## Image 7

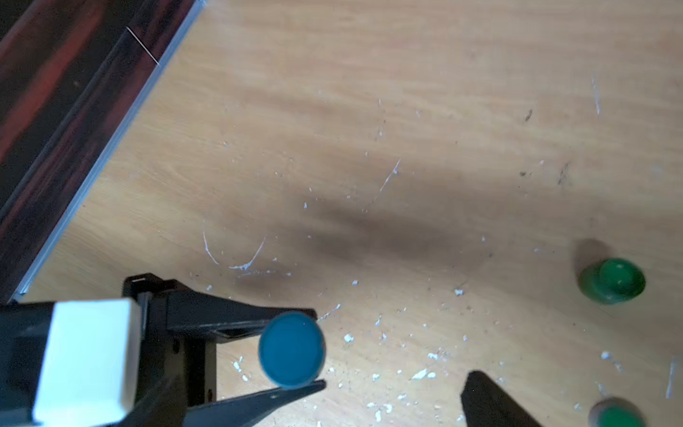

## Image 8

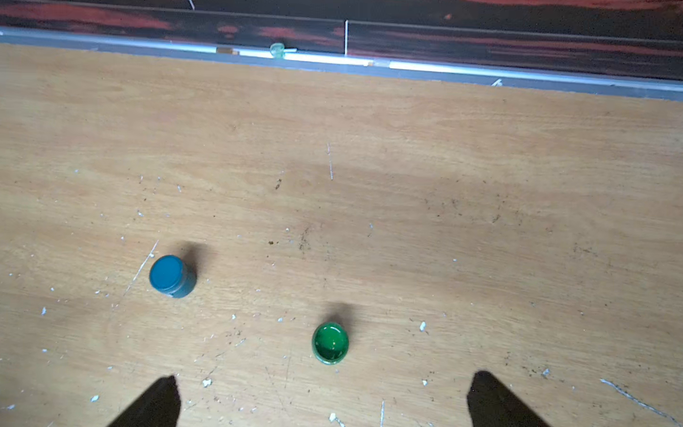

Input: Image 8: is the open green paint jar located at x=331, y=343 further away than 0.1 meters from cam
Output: yes
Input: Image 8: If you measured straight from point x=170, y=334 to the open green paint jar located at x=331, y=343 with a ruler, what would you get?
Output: 0.160 meters
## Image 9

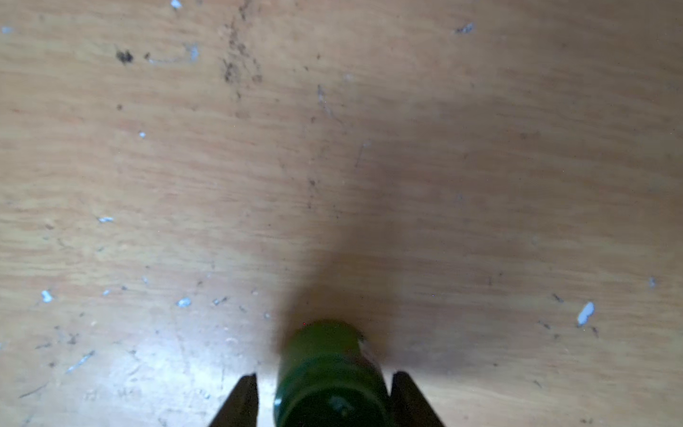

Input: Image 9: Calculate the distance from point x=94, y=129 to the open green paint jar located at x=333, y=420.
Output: 0.108 meters
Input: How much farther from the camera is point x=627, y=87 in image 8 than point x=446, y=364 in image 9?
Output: 0.347 meters
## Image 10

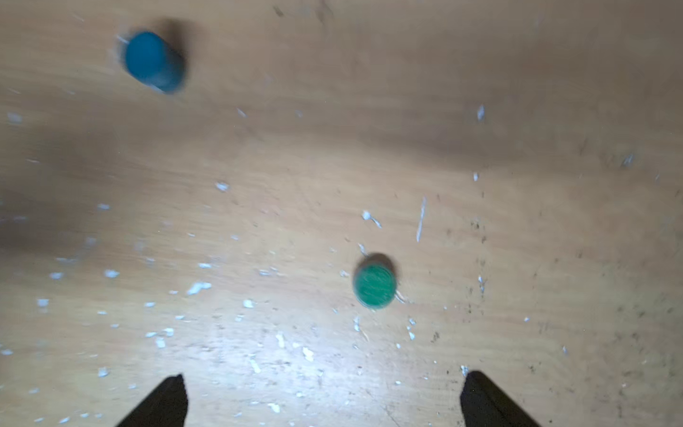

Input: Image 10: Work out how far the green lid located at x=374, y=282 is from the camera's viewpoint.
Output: 0.239 meters
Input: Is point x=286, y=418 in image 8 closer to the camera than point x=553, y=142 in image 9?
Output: no
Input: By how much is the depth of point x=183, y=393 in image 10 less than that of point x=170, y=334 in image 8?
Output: 0.209 meters
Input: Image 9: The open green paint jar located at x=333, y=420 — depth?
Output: 0.080 meters
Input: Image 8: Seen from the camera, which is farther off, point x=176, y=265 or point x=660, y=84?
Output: point x=660, y=84
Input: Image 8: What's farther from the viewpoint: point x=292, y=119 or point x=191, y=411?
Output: point x=292, y=119
